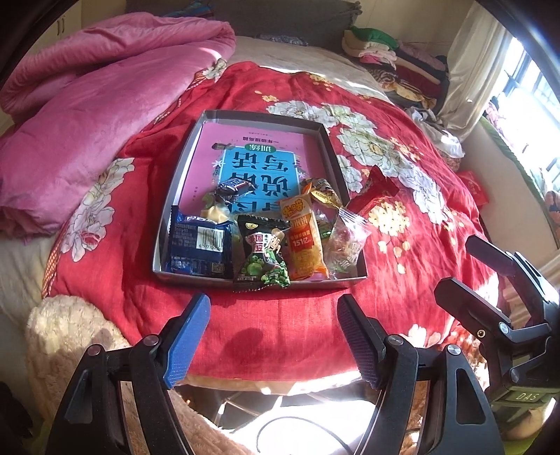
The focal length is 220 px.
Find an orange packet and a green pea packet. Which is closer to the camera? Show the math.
Orange packet: at (303, 241), depth: about 21.4 cm
Green pea packet: at (264, 257), depth: about 18.5 cm
Depths: 18.5 < 21.4
Answer: green pea packet
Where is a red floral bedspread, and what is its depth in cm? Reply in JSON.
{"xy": [402, 224], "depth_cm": 30.8}
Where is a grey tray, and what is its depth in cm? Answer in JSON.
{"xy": [182, 182], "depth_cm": 26.7}
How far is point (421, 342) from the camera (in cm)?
22.9
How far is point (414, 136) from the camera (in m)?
0.512
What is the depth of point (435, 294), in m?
0.096
